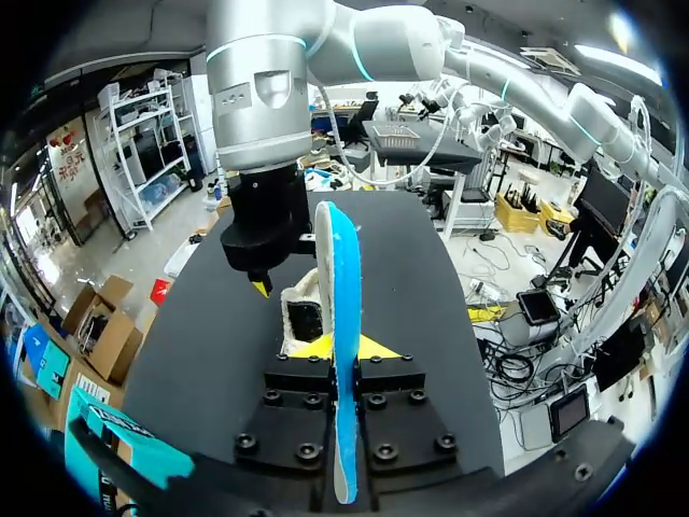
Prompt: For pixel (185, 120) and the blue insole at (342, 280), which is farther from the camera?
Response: Pixel (185, 120)

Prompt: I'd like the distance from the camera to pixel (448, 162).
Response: Approximately 123.6 centimeters

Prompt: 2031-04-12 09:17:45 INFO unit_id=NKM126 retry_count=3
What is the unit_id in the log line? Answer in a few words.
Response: NKM126

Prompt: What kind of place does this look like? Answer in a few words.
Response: A robotics lab or workshop

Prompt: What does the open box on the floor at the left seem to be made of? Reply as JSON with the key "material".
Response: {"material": "cardboard"}

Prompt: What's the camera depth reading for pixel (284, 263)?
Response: Approximately 51.1 centimeters

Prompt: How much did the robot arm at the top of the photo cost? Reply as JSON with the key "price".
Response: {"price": "can't tell from the photo"}

